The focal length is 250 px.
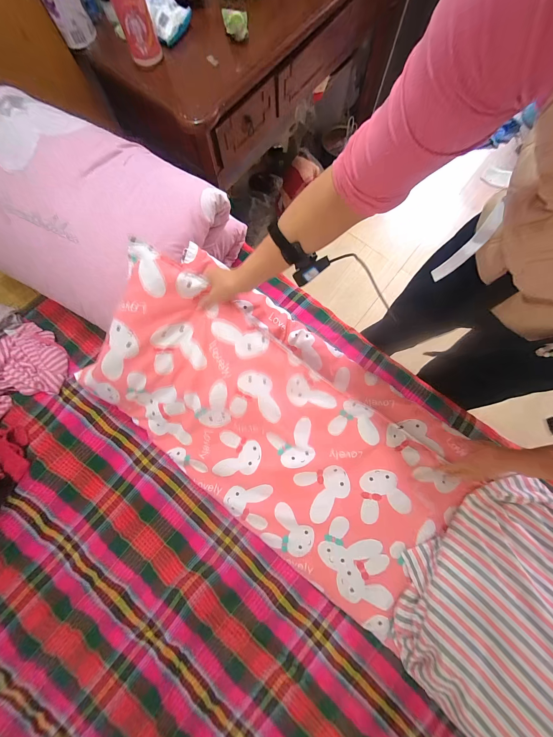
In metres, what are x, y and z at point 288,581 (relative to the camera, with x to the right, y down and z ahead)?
(0.032, 0.552, 0.643)

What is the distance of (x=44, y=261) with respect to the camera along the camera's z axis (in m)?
0.561

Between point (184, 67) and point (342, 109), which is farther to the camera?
point (342, 109)

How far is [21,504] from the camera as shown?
2.217 feet

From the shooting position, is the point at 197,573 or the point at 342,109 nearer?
the point at 197,573

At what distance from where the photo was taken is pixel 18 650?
24.78 inches

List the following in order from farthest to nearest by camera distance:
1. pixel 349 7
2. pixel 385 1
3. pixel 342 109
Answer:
pixel 342 109 > pixel 385 1 > pixel 349 7

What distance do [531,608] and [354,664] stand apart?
16.57 inches

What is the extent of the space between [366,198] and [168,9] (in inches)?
36.30

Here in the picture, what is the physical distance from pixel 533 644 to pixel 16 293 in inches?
60.10

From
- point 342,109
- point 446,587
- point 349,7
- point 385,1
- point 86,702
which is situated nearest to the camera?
point 446,587

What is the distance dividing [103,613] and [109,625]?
1.26 inches

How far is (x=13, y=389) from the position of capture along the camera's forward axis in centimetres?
71.8

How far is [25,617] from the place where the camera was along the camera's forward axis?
2.097ft

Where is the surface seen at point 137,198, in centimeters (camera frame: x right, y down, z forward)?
(-31.4, -38.5, 56.0)

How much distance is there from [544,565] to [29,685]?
1.239 metres

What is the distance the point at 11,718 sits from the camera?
59.5cm

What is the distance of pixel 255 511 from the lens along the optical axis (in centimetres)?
62.2

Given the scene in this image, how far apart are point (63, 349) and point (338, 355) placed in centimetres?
82.0

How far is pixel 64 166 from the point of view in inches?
21.47

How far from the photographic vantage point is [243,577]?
64.8 centimetres

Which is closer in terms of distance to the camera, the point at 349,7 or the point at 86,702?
the point at 86,702

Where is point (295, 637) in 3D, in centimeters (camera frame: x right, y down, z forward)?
(4.7, 67.5, 62.1)
